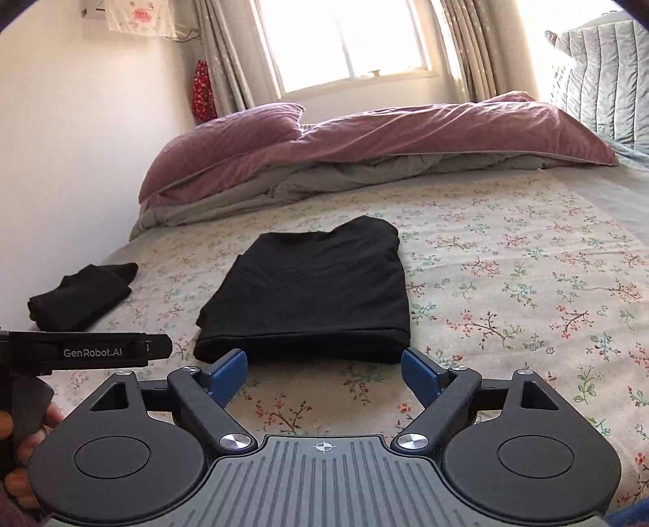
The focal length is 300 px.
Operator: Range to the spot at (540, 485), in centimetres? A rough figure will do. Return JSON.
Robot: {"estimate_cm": 4}
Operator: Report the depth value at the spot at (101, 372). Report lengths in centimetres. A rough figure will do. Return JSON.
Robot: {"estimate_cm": 37}
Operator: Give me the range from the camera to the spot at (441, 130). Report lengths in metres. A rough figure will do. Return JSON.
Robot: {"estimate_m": 0.72}
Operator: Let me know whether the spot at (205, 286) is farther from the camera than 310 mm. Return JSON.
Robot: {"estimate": true}
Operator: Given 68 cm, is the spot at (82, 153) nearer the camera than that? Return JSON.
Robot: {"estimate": false}
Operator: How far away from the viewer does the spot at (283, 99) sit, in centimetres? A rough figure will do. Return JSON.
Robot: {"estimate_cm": 241}
